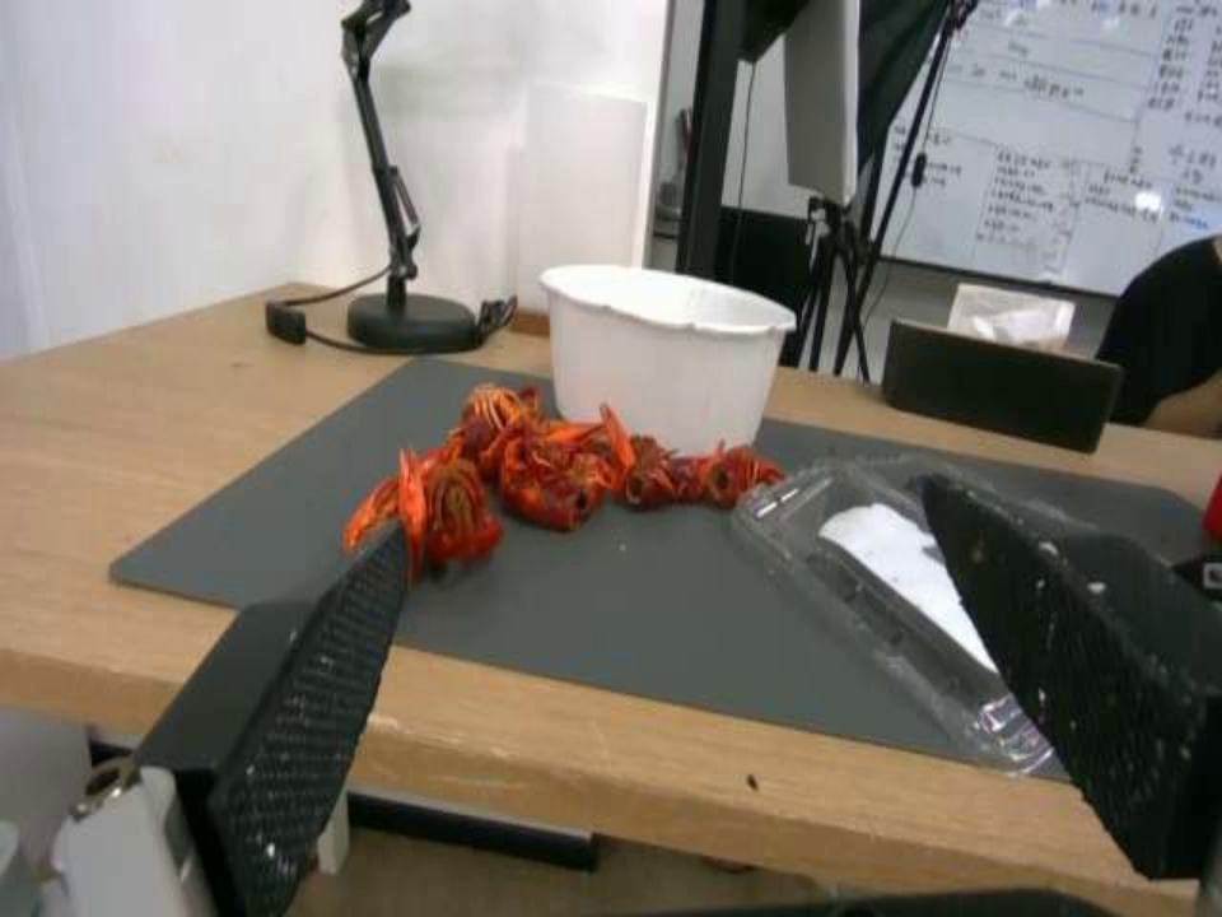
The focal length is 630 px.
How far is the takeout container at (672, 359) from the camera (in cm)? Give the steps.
True size ~ 18.2 cm
Opposite edges: (550, 325), (769, 387)
Size in pixels = sqrt((769 - 550)**2 + (387 - 325)**2) = 228 px
Depth = focal length * true size / size in pixels = 630 * 18.2 / 228 = 50.3 cm
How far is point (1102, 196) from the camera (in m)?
2.342
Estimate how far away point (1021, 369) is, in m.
0.695
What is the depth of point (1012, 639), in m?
0.095
